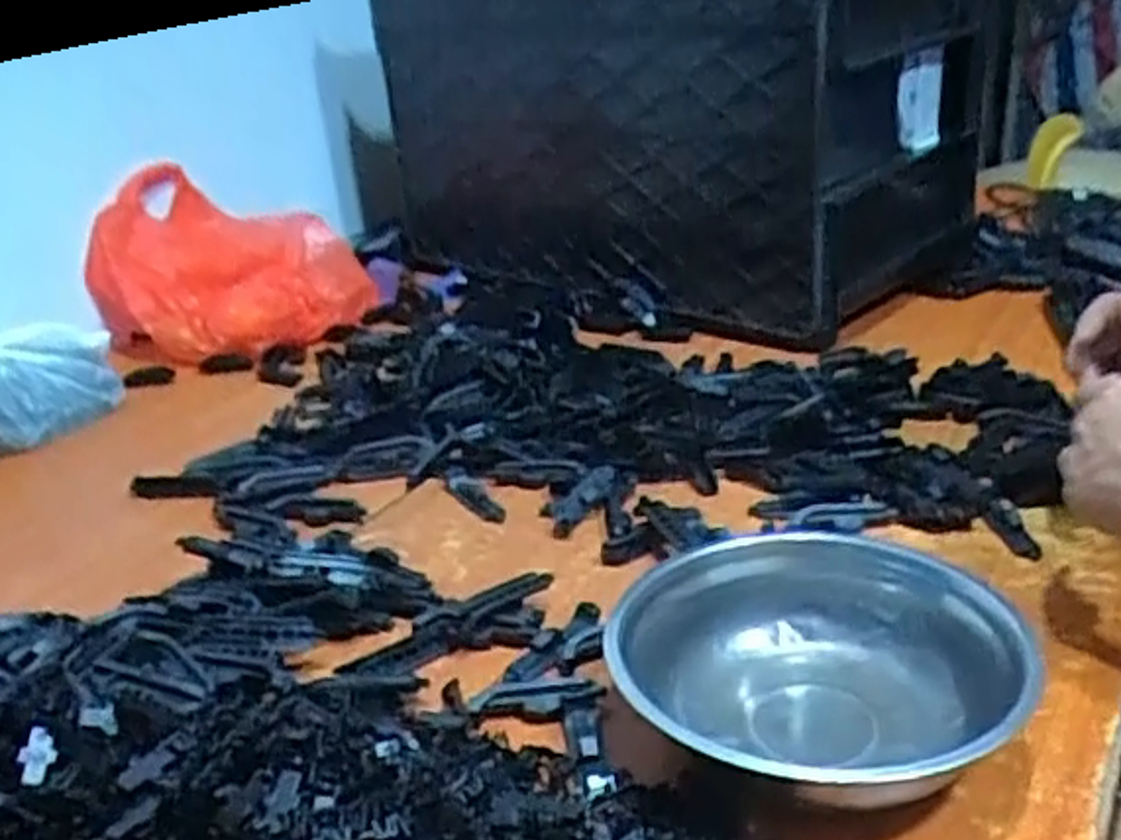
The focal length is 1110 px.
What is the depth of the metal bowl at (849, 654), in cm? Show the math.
Opposite edges: (633, 582), (1013, 737)
Real size ≈ 20.7 cm
Apparent size = sqrt((1013 - 633)^2 + (737 - 582)^2) = 410 px
Distance = focal length * real size / apparent size = 1110 * 20.7 / 410 = 56.0 cm
